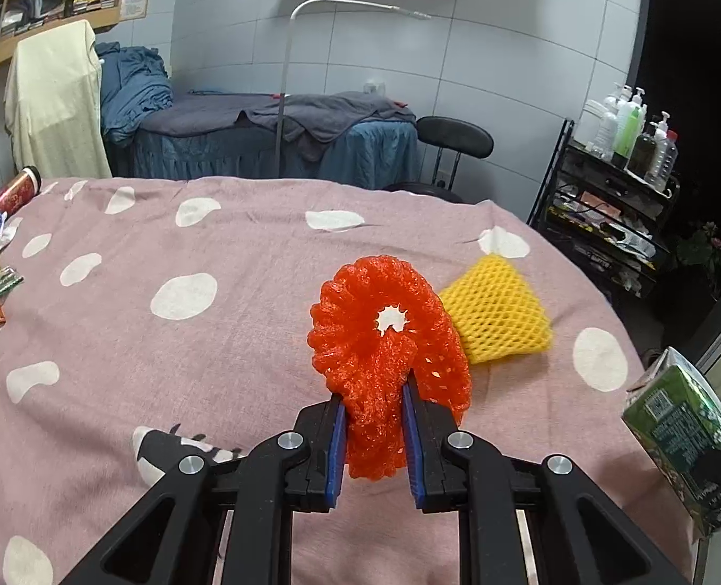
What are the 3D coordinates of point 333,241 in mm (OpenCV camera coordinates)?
(-28, -52, 330)

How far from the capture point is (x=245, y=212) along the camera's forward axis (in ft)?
1.252

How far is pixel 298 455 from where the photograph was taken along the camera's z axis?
0.238 ft

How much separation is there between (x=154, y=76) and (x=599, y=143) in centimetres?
230.1

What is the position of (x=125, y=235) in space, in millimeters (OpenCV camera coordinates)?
(-326, -79, 359)

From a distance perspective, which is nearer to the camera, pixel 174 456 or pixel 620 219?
pixel 174 456

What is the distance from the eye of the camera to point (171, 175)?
3.799ft

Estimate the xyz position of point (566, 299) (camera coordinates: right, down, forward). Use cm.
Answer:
(20.4, 0.6, 27.7)

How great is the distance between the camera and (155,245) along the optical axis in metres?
0.339

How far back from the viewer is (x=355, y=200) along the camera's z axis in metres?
0.420

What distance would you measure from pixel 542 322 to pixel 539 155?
115.5 cm

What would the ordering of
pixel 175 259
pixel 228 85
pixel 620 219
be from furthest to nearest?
1. pixel 228 85
2. pixel 620 219
3. pixel 175 259

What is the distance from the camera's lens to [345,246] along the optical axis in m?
0.323

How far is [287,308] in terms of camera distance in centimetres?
26.3

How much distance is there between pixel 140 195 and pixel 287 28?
1535 mm

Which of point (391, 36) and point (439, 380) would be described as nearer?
point (439, 380)

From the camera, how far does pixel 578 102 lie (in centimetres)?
86.1

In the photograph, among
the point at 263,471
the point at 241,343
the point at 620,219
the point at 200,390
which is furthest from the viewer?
the point at 620,219

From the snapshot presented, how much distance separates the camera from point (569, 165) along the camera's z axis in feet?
2.191

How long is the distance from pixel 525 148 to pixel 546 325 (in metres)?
1.158

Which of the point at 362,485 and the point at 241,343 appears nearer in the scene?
the point at 362,485

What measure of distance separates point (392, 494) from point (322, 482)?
116 millimetres

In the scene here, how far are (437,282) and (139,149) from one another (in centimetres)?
166.2
